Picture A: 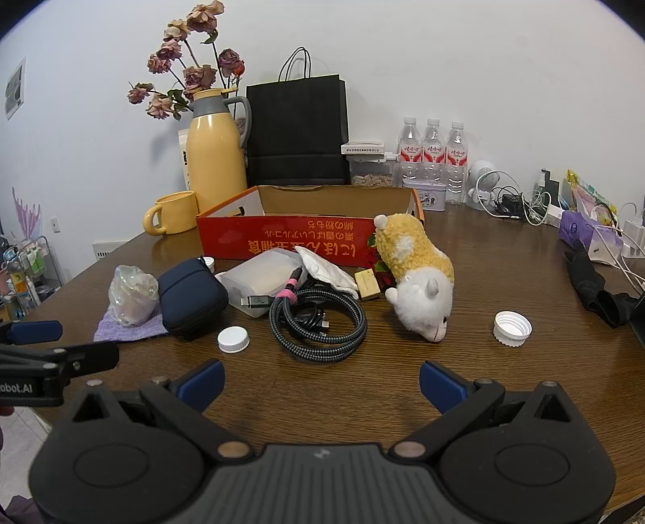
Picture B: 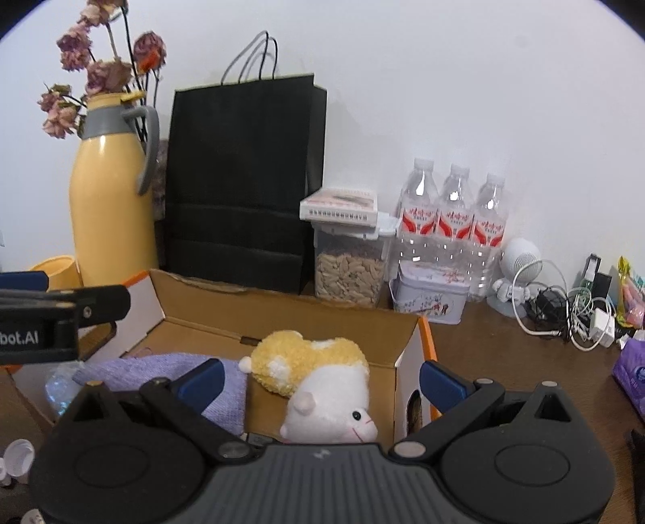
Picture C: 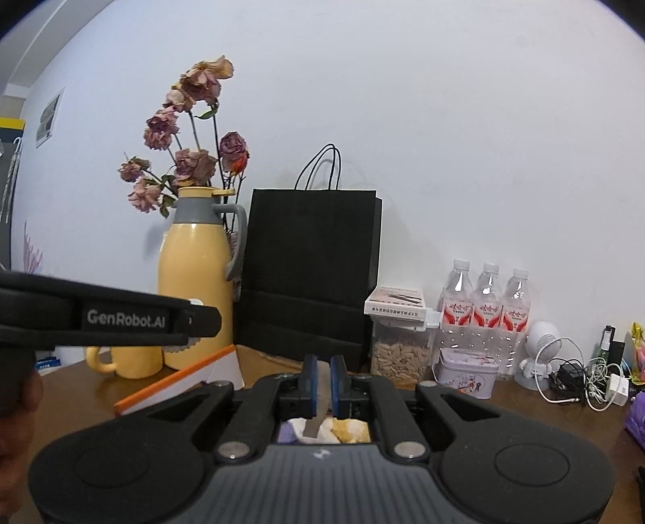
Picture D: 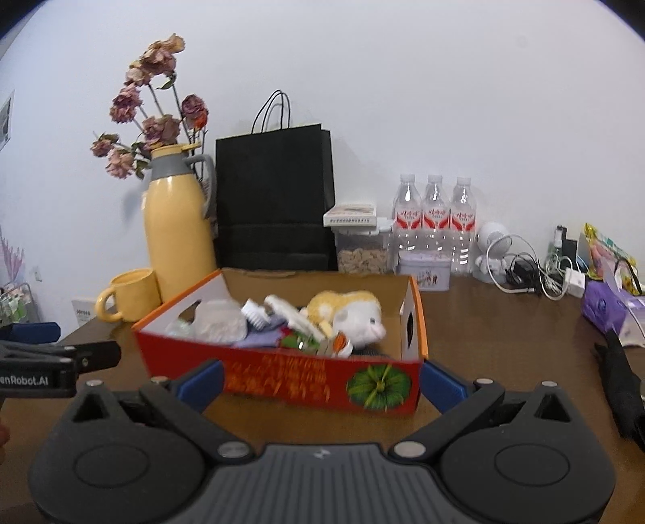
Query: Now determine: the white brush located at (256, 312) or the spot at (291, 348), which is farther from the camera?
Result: The white brush located at (256, 312)
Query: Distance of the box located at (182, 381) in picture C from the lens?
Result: 321 millimetres
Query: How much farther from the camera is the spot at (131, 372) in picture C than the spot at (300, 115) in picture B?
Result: 55 millimetres
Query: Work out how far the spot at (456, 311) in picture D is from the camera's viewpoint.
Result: 482 millimetres
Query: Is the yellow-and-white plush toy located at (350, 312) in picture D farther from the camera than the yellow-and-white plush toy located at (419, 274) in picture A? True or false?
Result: True
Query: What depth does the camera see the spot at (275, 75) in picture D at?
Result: 590 millimetres
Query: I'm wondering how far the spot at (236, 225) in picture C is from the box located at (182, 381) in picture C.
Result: 378 millimetres
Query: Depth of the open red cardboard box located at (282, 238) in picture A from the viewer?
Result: 404 millimetres
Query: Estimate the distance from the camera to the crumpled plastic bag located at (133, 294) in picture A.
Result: 282 millimetres
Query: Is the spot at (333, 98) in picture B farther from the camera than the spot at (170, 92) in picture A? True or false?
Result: False
